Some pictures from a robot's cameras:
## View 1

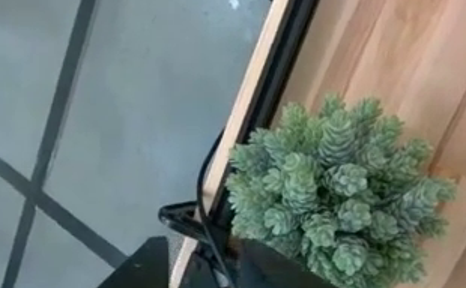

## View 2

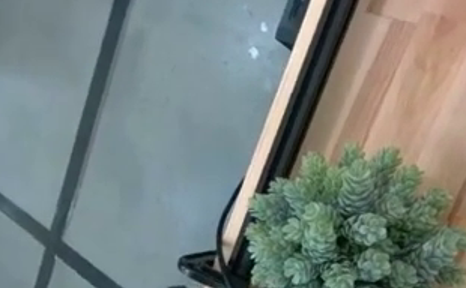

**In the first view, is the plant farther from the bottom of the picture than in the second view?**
yes

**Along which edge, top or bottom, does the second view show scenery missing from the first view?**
top

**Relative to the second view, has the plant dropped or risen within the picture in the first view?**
risen

